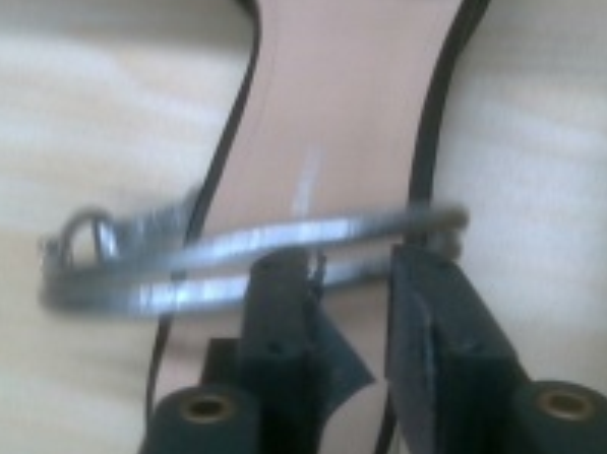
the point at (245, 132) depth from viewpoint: 6.5 inches.
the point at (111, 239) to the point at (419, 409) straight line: 5.4 inches.
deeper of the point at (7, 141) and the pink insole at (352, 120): The point at (7, 141).
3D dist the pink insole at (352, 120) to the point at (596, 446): 4.3 inches.
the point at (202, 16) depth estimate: 8.4 inches.
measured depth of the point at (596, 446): 2.5 inches.
